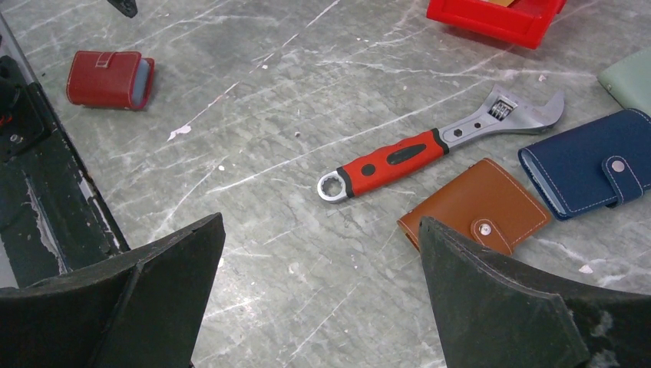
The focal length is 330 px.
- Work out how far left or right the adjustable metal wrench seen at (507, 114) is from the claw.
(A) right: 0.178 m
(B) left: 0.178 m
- (A)
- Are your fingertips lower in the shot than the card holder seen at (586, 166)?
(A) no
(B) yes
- (B)
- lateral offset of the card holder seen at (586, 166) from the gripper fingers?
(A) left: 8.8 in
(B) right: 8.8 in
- (B)
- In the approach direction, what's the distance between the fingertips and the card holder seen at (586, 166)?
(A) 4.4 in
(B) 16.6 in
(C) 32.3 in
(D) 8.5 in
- (A)
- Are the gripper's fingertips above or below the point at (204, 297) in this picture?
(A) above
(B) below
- (A)
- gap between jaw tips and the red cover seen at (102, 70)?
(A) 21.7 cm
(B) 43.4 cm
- (B)
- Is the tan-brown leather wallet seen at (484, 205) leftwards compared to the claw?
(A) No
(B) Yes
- (A)
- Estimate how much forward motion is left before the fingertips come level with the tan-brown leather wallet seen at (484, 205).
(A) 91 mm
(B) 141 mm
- (A)
